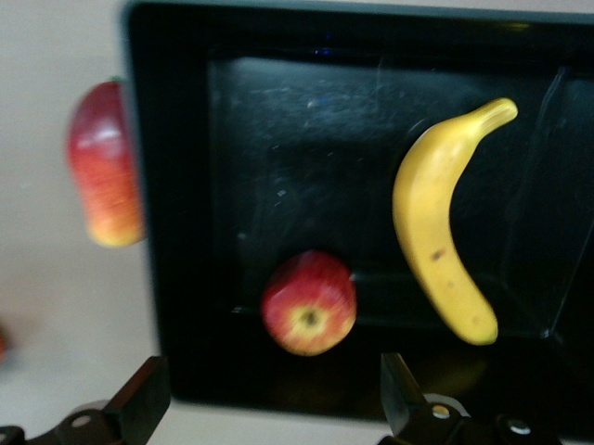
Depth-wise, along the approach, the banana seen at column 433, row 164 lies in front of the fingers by 81 millimeters.
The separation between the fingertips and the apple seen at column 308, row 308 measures 88 millimeters.
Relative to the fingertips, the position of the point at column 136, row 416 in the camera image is lower.
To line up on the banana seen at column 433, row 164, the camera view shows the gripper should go up.
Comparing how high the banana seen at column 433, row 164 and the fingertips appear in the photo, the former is higher.
